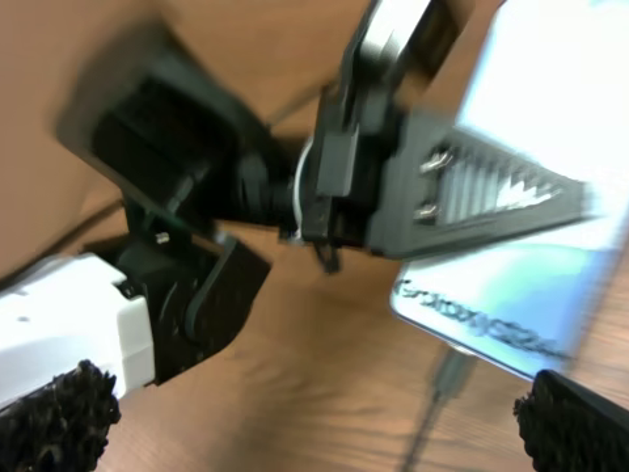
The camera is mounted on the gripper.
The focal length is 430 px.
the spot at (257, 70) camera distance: 674 millimetres.
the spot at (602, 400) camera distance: 75 millimetres.
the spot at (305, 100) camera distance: 593 millimetres.
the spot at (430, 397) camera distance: 375 millimetres.
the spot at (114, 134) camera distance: 180 millimetres.
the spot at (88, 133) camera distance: 174 millimetres.
